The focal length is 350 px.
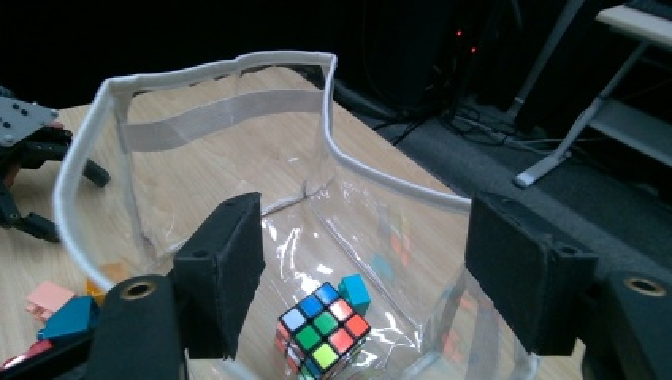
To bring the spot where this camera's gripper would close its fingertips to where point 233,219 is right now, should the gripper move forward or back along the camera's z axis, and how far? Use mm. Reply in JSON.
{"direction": "back", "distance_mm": 30}

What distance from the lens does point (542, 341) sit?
0.238ft

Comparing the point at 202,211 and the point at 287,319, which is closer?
the point at 287,319

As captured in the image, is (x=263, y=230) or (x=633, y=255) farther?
(x=633, y=255)

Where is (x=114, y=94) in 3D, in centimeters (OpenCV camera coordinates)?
(-13.1, -5.7, 20.3)

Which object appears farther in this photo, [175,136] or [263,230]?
[263,230]

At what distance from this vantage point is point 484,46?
4.499 feet

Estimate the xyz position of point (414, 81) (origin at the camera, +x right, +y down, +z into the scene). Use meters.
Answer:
(0.364, -0.503, 1.595)

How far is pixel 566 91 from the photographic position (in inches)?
68.63

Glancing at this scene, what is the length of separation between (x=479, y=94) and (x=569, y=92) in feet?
1.516

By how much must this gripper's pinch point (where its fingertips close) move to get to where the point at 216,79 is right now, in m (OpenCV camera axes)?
(-0.098, -0.089, 0.145)

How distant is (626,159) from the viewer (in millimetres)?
1693

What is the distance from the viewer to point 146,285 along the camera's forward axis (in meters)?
0.064

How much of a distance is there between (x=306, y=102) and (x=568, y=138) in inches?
68.93

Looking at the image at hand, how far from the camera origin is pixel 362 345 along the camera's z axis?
29.6 cm

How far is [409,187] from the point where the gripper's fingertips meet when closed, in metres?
0.090

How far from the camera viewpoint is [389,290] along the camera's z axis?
37.5 centimetres

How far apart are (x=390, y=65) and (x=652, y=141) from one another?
1152 millimetres

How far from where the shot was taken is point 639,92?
147.6cm

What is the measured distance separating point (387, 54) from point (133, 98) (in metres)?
1.496

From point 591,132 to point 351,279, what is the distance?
74.75 inches

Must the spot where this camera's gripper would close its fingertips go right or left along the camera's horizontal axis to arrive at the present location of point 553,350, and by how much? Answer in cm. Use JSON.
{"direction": "right", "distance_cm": 3.8}

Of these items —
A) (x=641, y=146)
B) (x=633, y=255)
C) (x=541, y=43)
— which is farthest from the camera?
(x=541, y=43)

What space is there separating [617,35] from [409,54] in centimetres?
91.5

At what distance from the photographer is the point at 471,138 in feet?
5.874

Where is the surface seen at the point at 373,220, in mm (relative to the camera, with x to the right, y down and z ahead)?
(48, 40, 445)

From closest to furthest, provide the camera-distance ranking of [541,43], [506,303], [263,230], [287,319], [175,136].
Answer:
[506,303]
[175,136]
[287,319]
[263,230]
[541,43]
